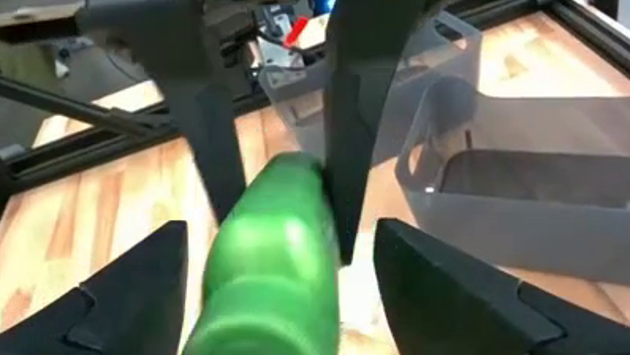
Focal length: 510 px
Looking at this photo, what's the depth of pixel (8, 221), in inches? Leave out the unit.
24.9
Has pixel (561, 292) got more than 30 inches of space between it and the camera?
no
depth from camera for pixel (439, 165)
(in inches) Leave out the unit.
19.0
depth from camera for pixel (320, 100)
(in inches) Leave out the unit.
24.1
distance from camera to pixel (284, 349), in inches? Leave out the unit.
2.8
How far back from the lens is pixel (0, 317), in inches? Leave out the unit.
20.0
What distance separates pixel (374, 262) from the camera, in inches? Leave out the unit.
4.3
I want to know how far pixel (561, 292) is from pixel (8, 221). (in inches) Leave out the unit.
24.6
